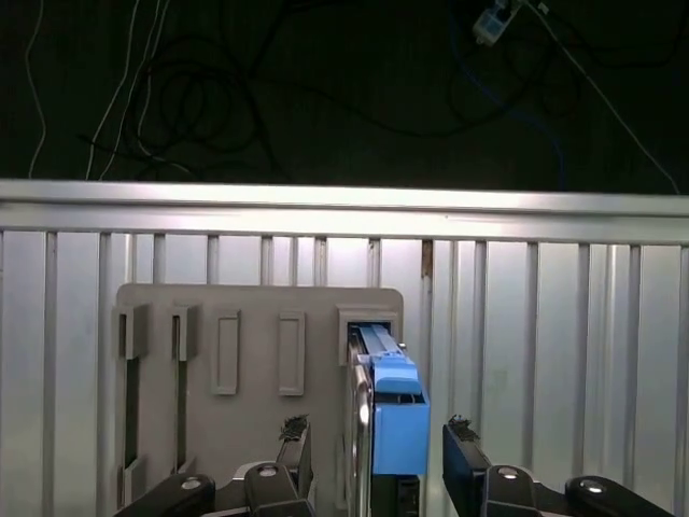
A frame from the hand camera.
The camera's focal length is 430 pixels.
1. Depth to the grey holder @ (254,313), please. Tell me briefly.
About 30.4 centimeters from the camera.
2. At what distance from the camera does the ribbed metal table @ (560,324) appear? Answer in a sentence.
The ribbed metal table @ (560,324) sits about 31.9 centimeters away.
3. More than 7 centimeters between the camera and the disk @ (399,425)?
Yep
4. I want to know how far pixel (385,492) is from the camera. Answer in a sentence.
It's about 16.2 centimeters away.
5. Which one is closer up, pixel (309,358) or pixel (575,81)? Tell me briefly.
Closer: pixel (309,358)
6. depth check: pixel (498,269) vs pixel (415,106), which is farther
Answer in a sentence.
Pixel (415,106) sits farther back.
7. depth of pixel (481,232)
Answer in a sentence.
That's 31.8 centimeters.
